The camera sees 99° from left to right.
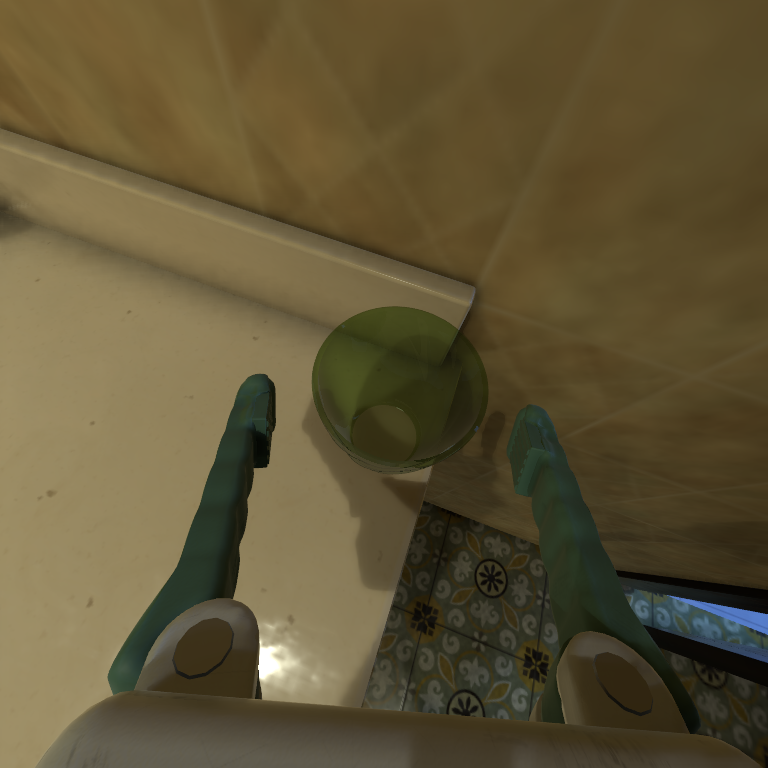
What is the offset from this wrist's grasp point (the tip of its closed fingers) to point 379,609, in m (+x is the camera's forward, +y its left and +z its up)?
(0.023, 0.009, -0.120)

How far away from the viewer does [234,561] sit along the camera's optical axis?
0.086 meters

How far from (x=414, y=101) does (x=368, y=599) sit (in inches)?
10.19

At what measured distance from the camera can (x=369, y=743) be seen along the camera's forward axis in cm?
4.2

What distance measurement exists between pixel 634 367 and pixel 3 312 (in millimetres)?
478

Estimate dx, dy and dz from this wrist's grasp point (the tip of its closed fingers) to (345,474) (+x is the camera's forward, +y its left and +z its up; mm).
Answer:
(55, 33, -47)

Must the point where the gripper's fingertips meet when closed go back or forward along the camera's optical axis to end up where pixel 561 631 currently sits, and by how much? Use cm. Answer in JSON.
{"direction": "back", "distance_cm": 9.0}

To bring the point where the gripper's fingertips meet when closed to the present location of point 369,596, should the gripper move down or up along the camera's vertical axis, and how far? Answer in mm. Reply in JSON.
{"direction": "down", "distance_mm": 114}

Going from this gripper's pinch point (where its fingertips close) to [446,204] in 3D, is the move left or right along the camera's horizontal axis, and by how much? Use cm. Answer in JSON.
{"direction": "right", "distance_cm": 2.6}

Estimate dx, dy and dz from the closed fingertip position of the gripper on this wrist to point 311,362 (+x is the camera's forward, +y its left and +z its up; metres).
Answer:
(0.090, 0.065, 0.035)

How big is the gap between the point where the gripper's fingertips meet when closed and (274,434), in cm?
10.8

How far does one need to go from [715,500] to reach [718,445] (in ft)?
0.441

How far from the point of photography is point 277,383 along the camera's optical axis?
0.838 ft

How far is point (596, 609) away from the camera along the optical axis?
0.249 ft

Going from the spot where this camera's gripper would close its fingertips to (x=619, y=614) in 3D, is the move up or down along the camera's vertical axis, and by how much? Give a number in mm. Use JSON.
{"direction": "down", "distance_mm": 36}

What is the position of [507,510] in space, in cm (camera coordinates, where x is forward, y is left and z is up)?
(70.9, -26.8, -27.5)

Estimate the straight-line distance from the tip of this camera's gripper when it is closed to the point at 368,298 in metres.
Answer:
0.094

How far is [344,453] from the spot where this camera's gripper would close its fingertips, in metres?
0.078

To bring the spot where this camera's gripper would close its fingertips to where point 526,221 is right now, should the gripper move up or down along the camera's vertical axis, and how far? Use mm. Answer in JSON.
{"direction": "up", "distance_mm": 97}

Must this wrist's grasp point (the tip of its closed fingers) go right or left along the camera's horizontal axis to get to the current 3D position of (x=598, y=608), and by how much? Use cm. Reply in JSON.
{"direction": "right", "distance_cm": 4.4}
